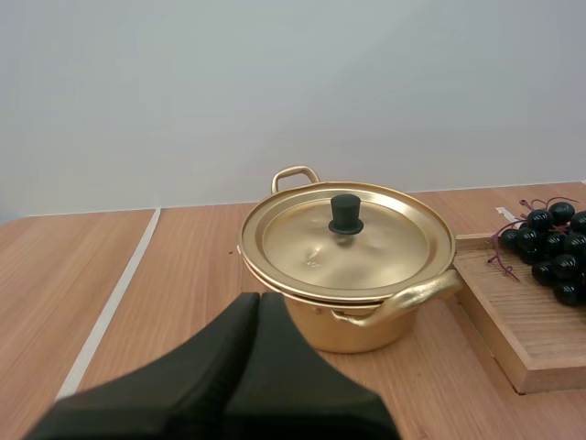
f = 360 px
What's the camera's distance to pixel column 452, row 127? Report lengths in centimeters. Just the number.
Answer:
46.5
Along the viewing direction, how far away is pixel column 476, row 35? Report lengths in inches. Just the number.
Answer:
16.1
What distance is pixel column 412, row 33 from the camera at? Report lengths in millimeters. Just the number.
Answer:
404
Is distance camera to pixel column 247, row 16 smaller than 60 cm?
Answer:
yes
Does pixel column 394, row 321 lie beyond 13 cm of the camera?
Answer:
yes
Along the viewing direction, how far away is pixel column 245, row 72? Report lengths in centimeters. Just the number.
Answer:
41.2
